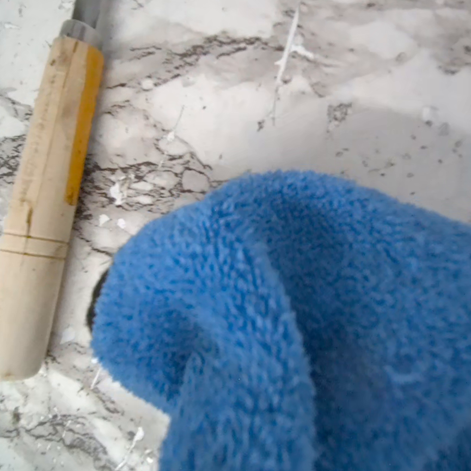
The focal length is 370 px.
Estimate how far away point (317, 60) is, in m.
0.144
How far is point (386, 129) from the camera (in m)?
0.134
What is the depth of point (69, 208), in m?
0.147
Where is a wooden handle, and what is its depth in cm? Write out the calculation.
Location: (17, 313)
Edges: (3, 379), (76, 40)
Apparent size = sqrt((76 - 3)^2 + (379 - 40)^2) = 347 px
True size ≈ 12.5 cm
Distance = focal length * true size / apparent size = 370 * 12.5 / 347 = 13.3 cm
